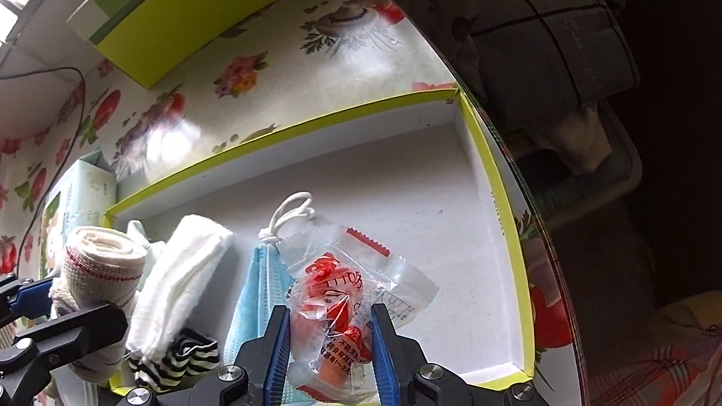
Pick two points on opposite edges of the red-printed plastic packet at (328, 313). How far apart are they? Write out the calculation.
True size ≈ 6.6 cm
Edge pixels: (288, 379), (374, 241)
Size in pixels = √((374 - 288)² + (379 - 241)²) = 163 px
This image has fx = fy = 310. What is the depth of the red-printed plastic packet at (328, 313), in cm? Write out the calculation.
Distance from the camera = focal length × true size / size in pixels = 310 × 6.6 / 163 = 12.6 cm
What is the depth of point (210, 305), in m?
0.197
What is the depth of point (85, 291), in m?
0.098
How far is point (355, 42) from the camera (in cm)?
21.3
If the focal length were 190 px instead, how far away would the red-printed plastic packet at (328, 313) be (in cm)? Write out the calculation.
Distance from the camera = focal length × true size / size in pixels = 190 × 6.6 / 163 = 7.7 cm
